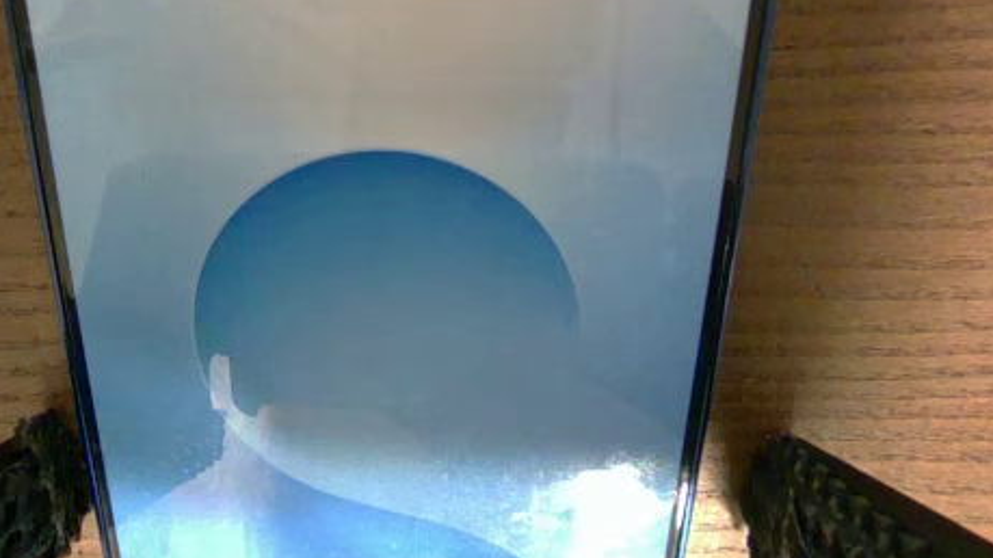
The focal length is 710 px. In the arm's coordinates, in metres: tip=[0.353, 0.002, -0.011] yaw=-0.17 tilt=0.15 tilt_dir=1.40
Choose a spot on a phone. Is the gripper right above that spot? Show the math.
Phone: at (392, 271)
Where the gripper would land: (412, 475)
Error right in the picture ≈ -0.002 m
Error up in the picture ≈ 0.031 m
Picture right, in the arm's axes = (cos(yaw), sin(yaw)) = (cos(-0.17), sin(-0.17)) = (0.986, -0.169)
Picture up, in the arm's axes = (-sin(yaw), cos(yaw)) = (0.169, 0.986)
Move = error right · picture right + error up · picture up = -0.002 · (0.986, -0.169) + 0.031 · (0.169, 0.986) = (0.003, 0.031) m
Goal = tip + move = (0.353, 0.002) + (0.003, 0.031) = (0.356, 0.033) m
Distance to move = √(0.003² + 0.031²) = 0.031 m
Lined up (within 0.02 m)? 0.031 ≥ 0.02, so no
